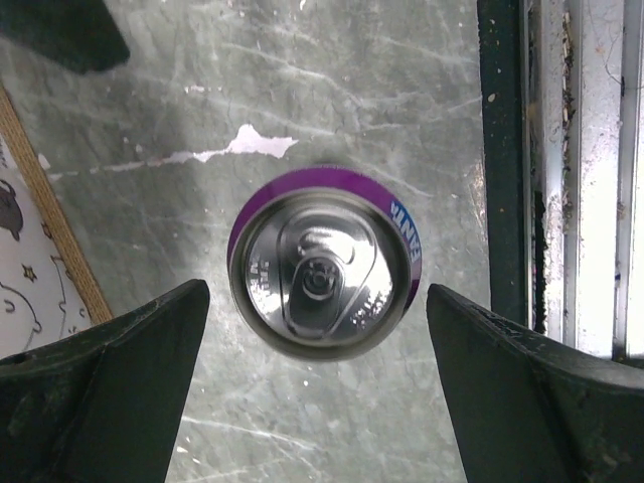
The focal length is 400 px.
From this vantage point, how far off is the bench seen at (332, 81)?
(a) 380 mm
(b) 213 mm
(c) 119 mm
b
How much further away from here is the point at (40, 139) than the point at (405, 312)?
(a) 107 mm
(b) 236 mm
a
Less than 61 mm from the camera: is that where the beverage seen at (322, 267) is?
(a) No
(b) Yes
a
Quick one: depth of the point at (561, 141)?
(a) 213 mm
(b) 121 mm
a
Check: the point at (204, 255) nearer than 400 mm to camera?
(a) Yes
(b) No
a
